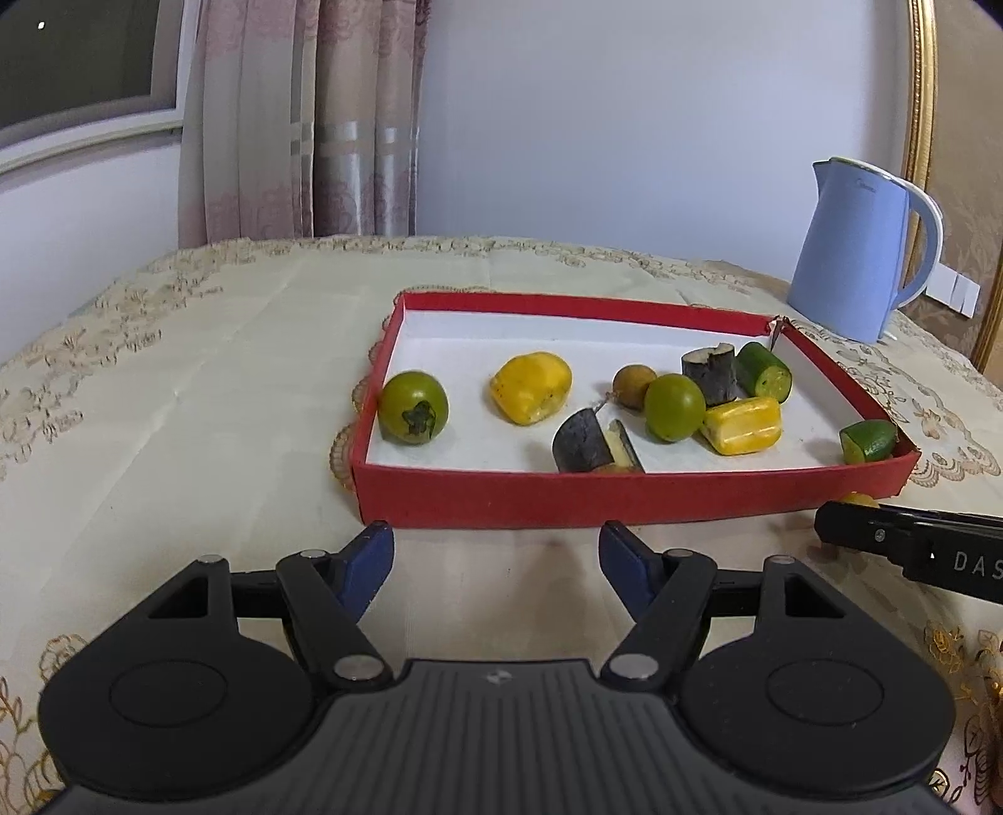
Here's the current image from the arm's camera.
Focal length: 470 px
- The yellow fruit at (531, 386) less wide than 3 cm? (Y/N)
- N
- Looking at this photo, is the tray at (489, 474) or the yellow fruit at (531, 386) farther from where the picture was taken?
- The farther one is the yellow fruit.
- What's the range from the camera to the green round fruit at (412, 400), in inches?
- It's roughly 8.3 in from the lens.
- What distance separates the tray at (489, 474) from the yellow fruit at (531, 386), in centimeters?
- Roughly 8.6 cm.
